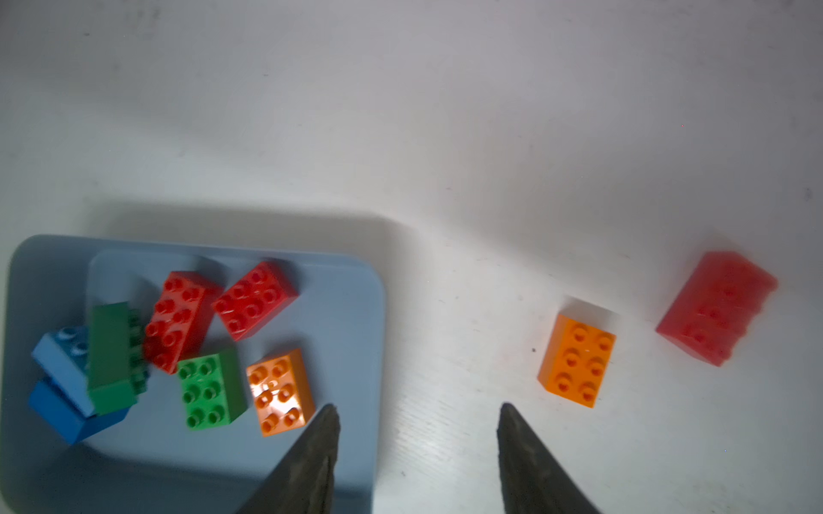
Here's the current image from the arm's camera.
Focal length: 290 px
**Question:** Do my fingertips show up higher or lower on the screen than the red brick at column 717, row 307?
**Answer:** In the photo, the fingertips appear lower than the red brick at column 717, row 307.

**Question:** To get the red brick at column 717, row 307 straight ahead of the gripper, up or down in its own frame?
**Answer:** You'd move down.

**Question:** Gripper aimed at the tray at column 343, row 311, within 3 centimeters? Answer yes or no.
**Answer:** No.

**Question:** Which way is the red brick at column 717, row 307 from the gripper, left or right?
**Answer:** Hmm, right.

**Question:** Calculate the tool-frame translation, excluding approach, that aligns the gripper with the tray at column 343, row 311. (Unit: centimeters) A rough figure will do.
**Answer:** It's 6 centimeters left and 5 centimeters down in the gripper's frame.

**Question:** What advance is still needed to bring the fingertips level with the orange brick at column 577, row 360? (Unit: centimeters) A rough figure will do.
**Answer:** About 8 centimeters along the axis.

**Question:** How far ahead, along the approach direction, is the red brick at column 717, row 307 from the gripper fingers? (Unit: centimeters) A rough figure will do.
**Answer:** Around 9 centimeters to go.

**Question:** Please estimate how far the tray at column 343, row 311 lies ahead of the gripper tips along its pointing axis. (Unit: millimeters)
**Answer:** Roughly 117 millimeters ahead of the tips.

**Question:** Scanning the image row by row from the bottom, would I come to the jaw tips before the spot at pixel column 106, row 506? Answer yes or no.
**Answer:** No.

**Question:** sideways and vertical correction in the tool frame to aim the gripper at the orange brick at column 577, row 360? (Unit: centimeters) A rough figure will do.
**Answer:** You'd move 11 centimeters right and 5 centimeters down.

